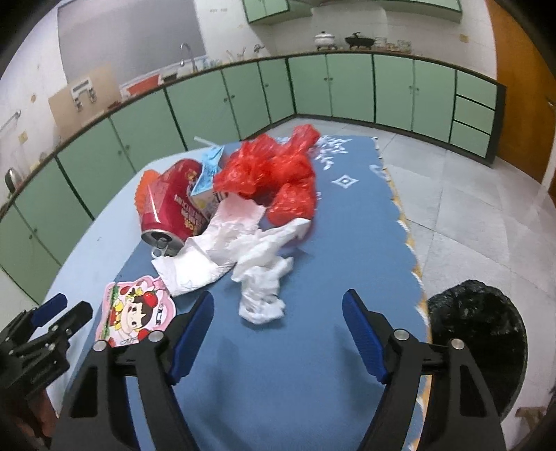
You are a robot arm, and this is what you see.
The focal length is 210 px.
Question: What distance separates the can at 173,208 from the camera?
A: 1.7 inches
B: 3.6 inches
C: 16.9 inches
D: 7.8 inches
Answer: D: 7.8 inches

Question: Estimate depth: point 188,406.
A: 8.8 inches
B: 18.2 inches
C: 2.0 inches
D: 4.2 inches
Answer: D: 4.2 inches

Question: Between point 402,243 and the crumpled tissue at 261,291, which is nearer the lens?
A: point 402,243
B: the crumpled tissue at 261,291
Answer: B: the crumpled tissue at 261,291

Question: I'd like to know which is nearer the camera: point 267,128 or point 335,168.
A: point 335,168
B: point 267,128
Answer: A: point 335,168

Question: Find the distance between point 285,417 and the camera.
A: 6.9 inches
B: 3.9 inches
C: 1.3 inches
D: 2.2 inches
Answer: B: 3.9 inches

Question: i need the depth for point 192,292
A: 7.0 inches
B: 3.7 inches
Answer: A: 7.0 inches

